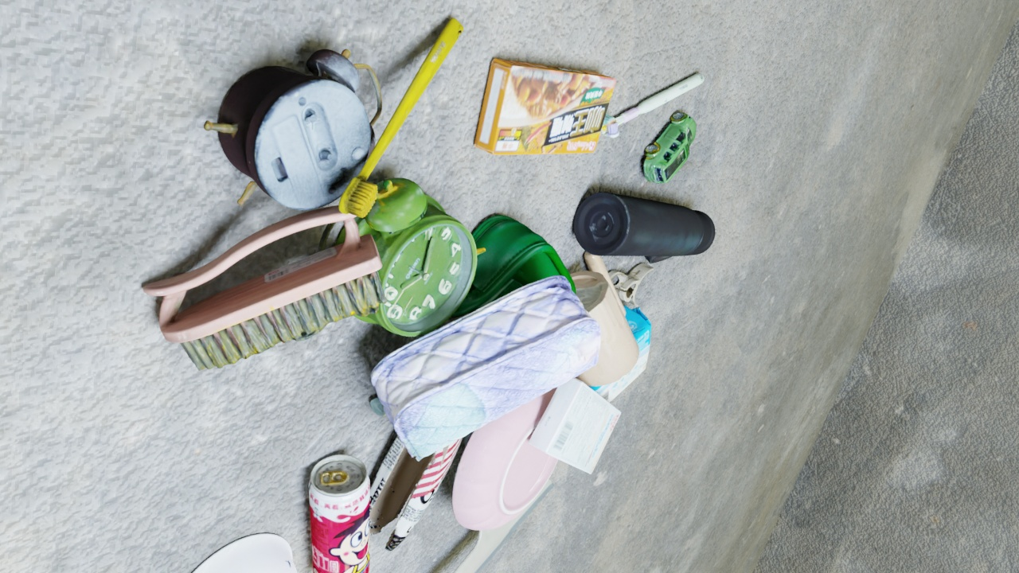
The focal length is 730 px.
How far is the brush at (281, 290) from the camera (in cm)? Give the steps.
Edges: (160, 328), (377, 247)
Real span parallel to the image plane ≈ 15.0 cm
Span in pixels = √((377 − 160)² + (328 − 247)²) = 232 px
Distance from the camera = focal length × real span / span in pixels = 730 × 15.0 / 232 = 47.2 cm
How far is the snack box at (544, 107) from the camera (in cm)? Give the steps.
Edges: (481, 104), (609, 104)
Real span parallel to the image plane ≈ 11.5 cm
Span in pixels = 609 − 481 = 128 px
Distance from the camera = focal length × real span / span in pixels = 730 × 11.5 / 128 = 65.6 cm
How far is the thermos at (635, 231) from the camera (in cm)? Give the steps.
Edges: (573, 220), (714, 238)
Real span parallel to the image plane ≈ 16.9 cm
Span in pixels = √((714 − 573)² + (238 − 220)²) = 142 px
Distance from the camera = focal length × real span / span in pixels = 730 × 16.9 / 142 = 86.9 cm
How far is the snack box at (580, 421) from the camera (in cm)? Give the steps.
Edges: (593, 389), (557, 460)
Real span parallel to the image plane ≈ 9.0 cm
Span in pixels = √((593 − 557)² + (460 − 389)²) = 80 px
Distance from the camera = focal length × real span / span in pixels = 730 × 9.0 / 80 = 82.1 cm
